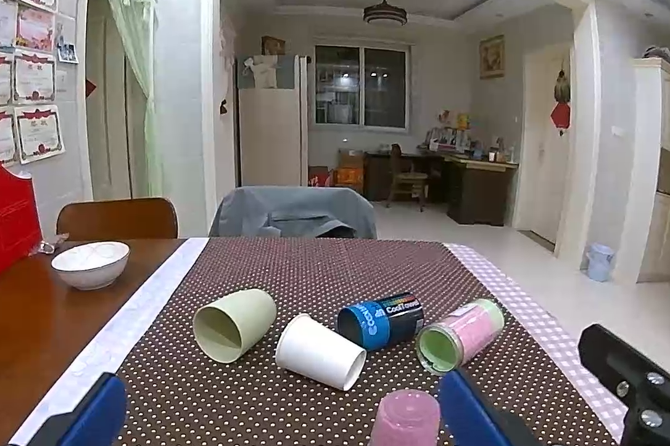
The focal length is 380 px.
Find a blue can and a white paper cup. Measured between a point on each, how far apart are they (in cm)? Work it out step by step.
Blue can: pixel (380, 320), depth ~ 46.5 cm
White paper cup: pixel (320, 361), depth ~ 40.6 cm
Gap across the image ~ 9.0 cm
Depth gap = 46.5 - 40.6 = 5.9 cm
Straight-line distance = sqrt(gap across the image**2 + depth gap**2) = sqrt(9.0**2 + 5.9**2) = 10.8 cm
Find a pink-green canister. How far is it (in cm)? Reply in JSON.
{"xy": [459, 337], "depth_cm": 41.1}
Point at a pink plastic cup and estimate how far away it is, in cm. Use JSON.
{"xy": [403, 435], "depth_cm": 27.7}
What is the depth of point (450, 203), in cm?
406.4
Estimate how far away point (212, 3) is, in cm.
210.7
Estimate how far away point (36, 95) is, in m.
1.082
